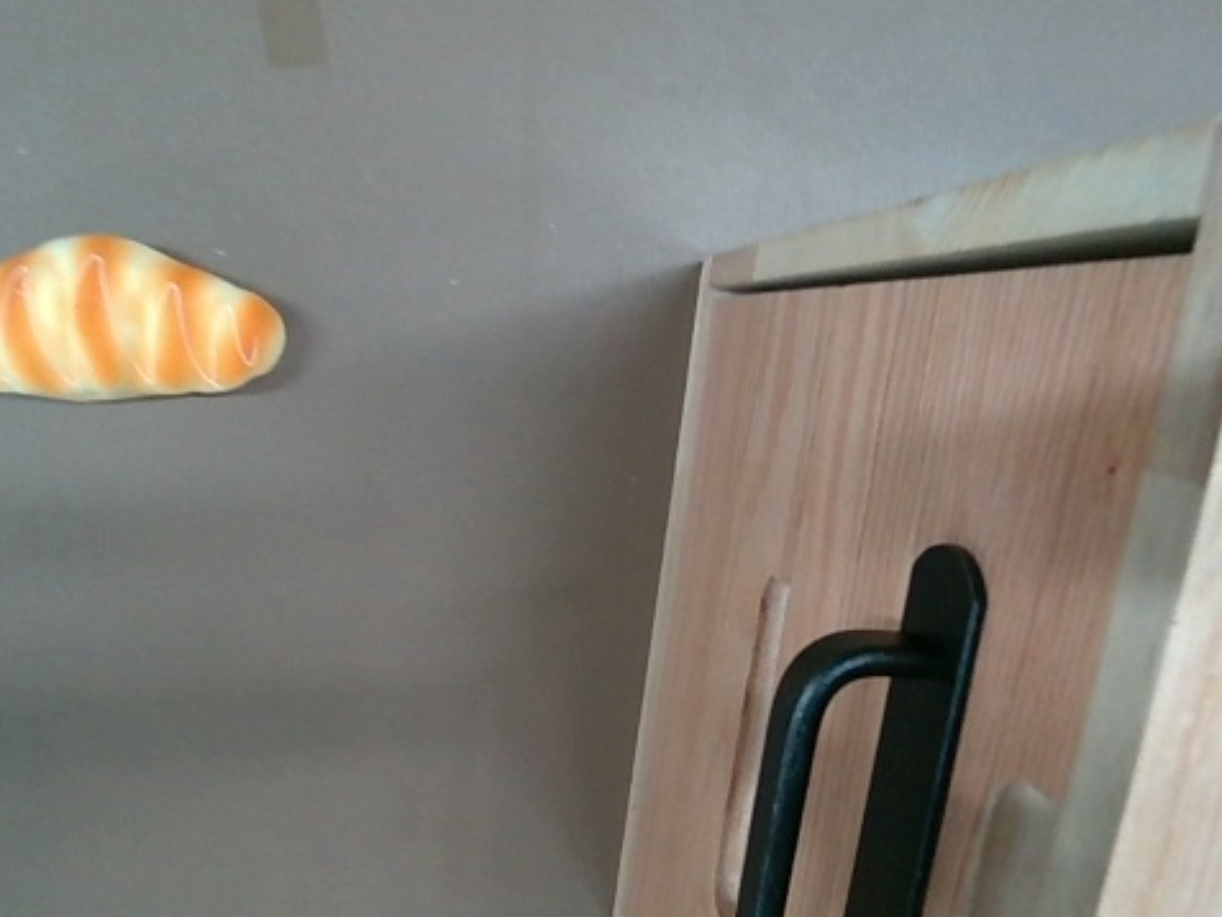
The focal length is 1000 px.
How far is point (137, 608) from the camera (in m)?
0.443
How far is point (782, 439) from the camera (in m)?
0.328
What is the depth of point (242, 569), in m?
0.445
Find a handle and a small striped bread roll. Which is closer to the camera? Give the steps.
Handle: pixel (926, 657), depth: about 21.2 cm
Small striped bread roll: pixel (83, 318), depth: about 37.8 cm
Compare the depths: 21.2 < 37.8
Answer: handle
